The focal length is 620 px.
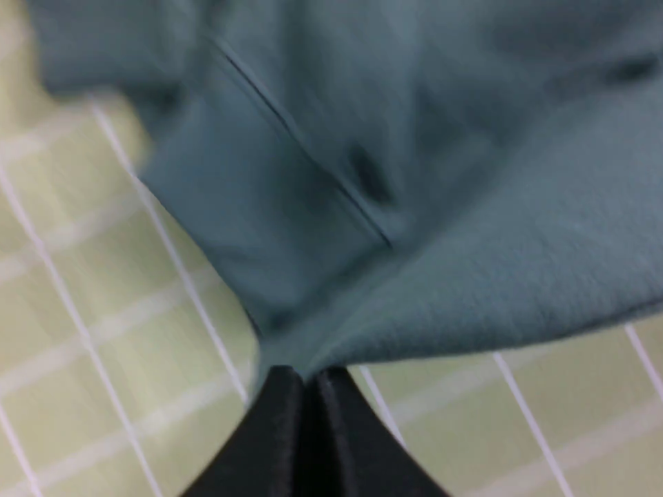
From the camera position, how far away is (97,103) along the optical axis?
25.5 centimetres

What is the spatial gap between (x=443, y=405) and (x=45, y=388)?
0.161 m

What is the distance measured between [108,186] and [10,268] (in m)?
0.053

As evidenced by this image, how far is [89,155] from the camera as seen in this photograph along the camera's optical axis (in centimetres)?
25.4

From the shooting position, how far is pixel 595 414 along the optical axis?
0.242 m

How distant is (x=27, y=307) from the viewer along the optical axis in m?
0.252

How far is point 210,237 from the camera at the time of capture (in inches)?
9.30

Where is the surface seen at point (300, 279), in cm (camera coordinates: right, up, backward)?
(-1.2, -1.2, -23.8)

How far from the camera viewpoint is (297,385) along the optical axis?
0.104 metres

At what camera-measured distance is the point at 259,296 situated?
0.239 metres

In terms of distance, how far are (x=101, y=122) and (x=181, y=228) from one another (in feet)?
0.184

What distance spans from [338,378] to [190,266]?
0.156m

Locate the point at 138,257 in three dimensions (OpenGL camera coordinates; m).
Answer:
(-0.079, -0.004, -0.252)

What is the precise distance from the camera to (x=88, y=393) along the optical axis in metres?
0.249

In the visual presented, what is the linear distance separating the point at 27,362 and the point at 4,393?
0.053 ft

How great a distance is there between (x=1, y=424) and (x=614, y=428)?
0.242 m

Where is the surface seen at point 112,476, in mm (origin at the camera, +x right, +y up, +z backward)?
(-88, -92, -247)

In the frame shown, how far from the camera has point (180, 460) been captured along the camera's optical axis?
0.246m
